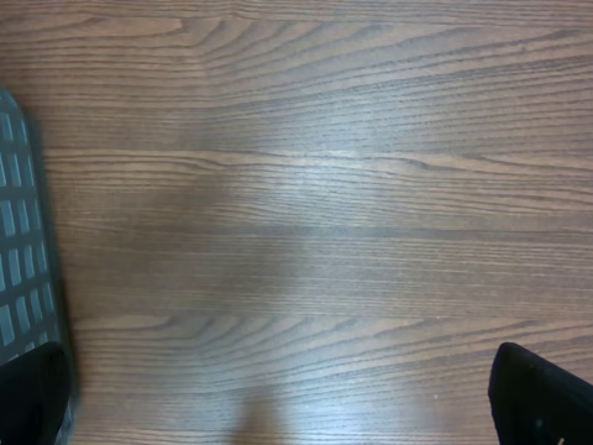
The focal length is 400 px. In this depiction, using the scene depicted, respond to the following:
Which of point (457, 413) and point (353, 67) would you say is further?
point (457, 413)

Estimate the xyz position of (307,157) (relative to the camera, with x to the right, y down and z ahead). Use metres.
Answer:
(0.010, -0.062, 0.388)

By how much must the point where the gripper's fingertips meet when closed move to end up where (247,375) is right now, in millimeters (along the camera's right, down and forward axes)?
(-43, 120, 308)

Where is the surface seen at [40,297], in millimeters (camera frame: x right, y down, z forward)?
(-216, 63, 323)

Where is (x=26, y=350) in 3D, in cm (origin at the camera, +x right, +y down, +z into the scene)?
(-20.4, 9.7, 28.9)

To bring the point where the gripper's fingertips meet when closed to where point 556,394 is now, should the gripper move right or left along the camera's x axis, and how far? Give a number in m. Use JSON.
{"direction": "right", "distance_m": 0.053}

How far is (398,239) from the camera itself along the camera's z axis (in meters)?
0.400

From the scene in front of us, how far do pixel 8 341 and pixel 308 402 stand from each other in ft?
0.903

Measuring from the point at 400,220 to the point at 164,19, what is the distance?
0.971ft

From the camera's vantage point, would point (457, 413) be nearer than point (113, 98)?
No

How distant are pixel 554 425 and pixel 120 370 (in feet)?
1.337

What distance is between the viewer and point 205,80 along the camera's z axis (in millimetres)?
376

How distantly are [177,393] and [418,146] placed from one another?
344 millimetres

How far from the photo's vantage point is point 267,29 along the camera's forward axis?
37.6 cm

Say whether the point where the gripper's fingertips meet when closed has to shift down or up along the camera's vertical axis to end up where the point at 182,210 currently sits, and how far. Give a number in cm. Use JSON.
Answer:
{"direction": "up", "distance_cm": 4.5}

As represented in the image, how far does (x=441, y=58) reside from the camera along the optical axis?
0.388 meters

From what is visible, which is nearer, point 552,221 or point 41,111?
point 41,111

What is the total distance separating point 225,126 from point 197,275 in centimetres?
14.7

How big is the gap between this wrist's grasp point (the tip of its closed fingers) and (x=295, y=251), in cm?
30.1

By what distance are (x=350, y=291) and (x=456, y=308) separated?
4.28 inches

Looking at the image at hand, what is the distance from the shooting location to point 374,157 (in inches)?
15.44

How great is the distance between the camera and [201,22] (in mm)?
372

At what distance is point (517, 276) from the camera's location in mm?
411

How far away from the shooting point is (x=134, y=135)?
0.377 meters

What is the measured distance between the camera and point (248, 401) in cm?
40.5
